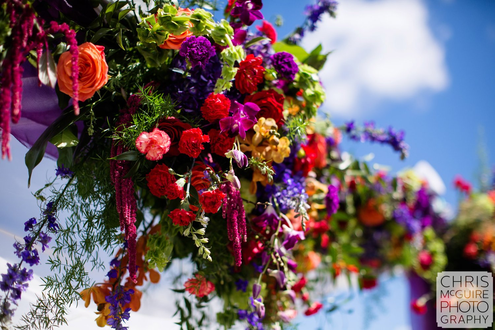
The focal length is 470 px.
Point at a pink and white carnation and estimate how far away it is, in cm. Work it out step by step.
Location: (153, 144)
Endpoints: (135, 144), (171, 143)
Size in pixels = sqrt((171 - 135)^2 + (144 - 143)^2) = 36 px
True size: about 5.2 cm
Depth = focal length * true size / size in pixels = 470 * 5.2 / 36 = 67.9 cm
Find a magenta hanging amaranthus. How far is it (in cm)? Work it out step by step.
Location: (126, 187)
Endpoints: (129, 97), (135, 282)
Size in pixels = sqrt((135 - 129)^2 + (282 - 97)^2) = 185 px
True size: about 28.1 cm
Depth = focal length * true size / size in pixels = 470 * 28.1 / 185 = 71.4 cm
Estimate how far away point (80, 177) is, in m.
0.83
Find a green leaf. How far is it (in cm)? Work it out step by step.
Location: (46, 137)
Endpoints: (27, 186), (86, 107)
Size in pixels = sqrt((86 - 27)^2 + (186 - 107)^2) = 99 px
True size: about 16.2 cm
Depth = focal length * true size / size in pixels = 470 * 16.2 / 99 = 76.9 cm
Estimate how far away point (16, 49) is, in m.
0.62
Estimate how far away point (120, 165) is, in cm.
71.8
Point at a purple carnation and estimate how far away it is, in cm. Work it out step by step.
Location: (197, 50)
Endpoints: (181, 44), (213, 55)
Size in pixels = sqrt((213 - 181)^2 + (55 - 44)^2) = 34 px
True size: about 5.5 cm
Depth = focal length * true size / size in pixels = 470 * 5.5 / 34 = 76.0 cm
